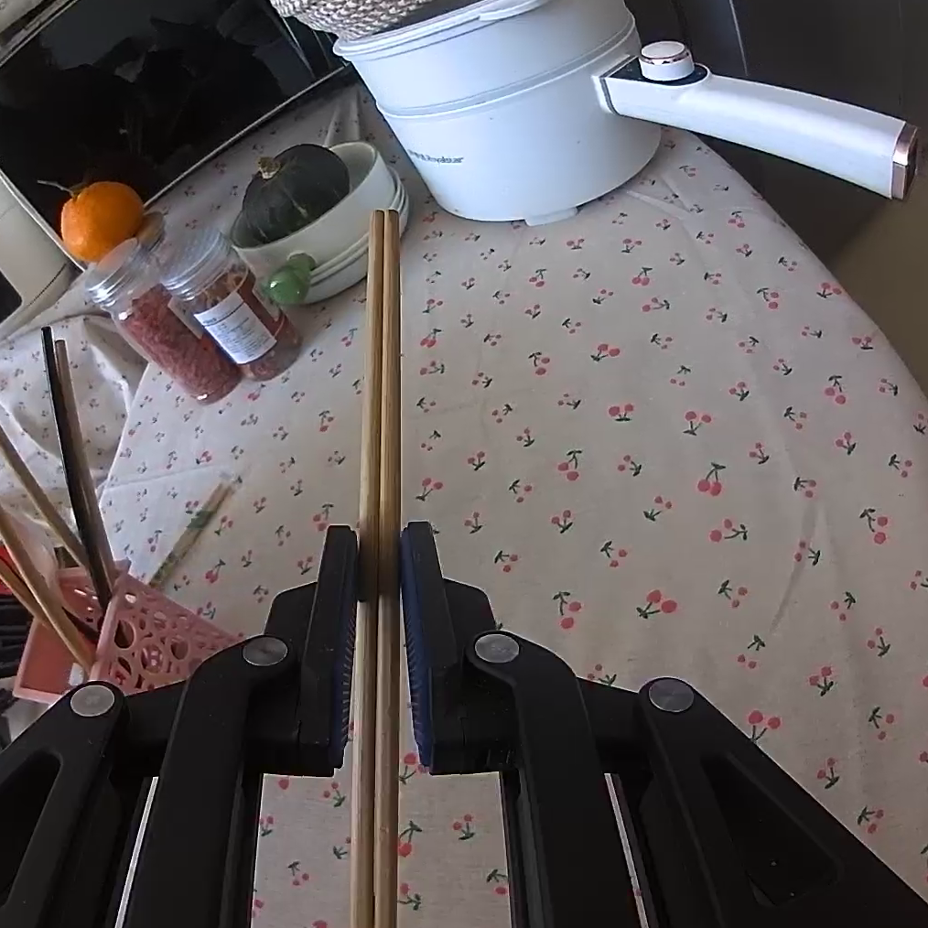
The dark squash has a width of 97 millimeters.
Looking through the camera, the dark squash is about 433 millimeters away.
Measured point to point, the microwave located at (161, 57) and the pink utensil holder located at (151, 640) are 539 millimeters apart.
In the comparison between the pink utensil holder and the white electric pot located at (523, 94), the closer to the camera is the pink utensil holder.
